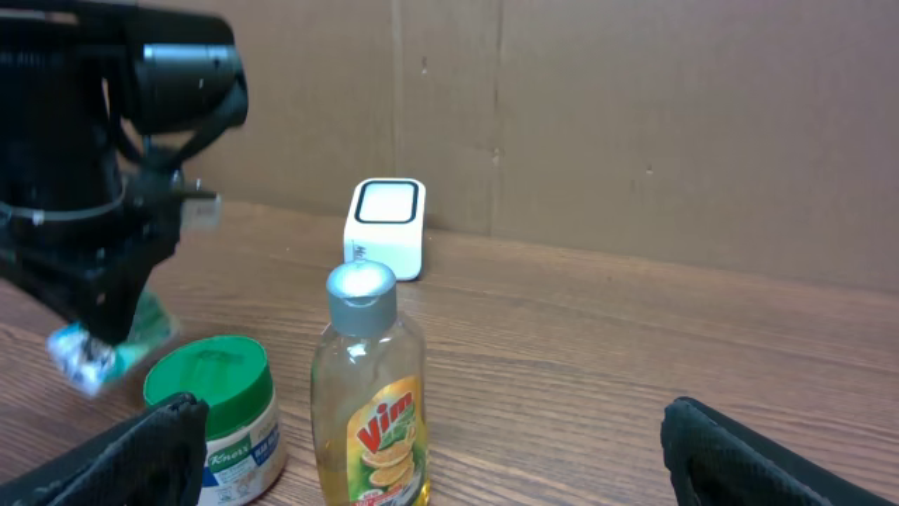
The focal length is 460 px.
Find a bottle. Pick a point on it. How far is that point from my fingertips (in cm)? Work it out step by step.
Where the fingertips would meet: at (444, 418), depth ≈ 9.5 cm
Bottle: at (370, 422), depth ≈ 21.9 cm
Ahead = object depth - fingertip depth = 21.9 - 9.5 = 12.4 cm
Right of the fingertips ≈ -3.6 cm
Down from the fingertips ≈ 4.8 cm
Total distance = sqrt(ahead^2 + right^2 + down^2) = sqrt(12.4^2 + (-3.6)^2 + 4.8^2) = 13.8 cm
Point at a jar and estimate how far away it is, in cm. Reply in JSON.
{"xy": [217, 367], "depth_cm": 26.6}
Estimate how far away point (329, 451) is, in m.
0.23
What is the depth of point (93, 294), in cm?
25.8
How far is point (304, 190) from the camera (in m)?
0.75
